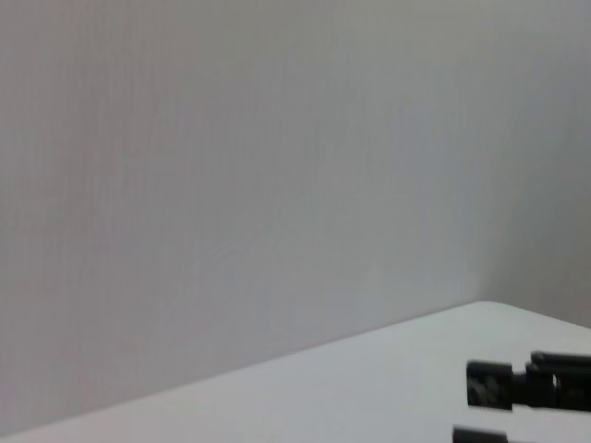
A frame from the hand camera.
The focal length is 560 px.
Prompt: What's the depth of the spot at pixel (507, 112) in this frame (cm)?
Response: 66.6 centimeters

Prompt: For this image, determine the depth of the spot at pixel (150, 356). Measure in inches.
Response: 16.5 inches

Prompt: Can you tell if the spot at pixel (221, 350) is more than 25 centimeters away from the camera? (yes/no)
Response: yes

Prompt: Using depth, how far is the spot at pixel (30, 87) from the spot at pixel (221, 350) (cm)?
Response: 24.5 centimeters

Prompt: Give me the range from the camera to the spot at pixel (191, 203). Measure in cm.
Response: 41.6 centimeters

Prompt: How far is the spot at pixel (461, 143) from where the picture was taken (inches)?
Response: 24.4 inches

